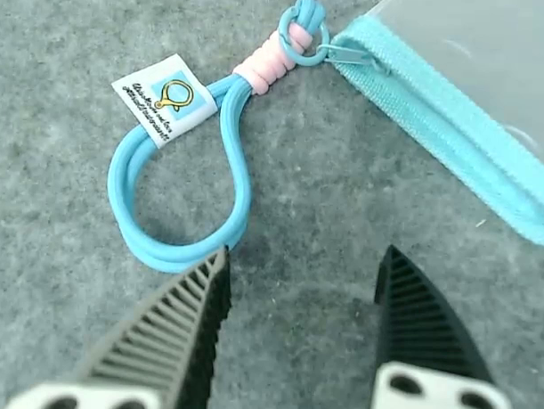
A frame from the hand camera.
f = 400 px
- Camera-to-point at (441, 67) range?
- around 165 mm
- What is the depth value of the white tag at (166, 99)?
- around 166 mm
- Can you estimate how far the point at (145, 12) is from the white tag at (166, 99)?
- around 47 mm
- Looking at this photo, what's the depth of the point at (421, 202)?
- around 155 mm
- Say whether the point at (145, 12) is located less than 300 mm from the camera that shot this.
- yep
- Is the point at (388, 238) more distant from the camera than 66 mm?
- yep
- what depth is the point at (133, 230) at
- around 149 mm
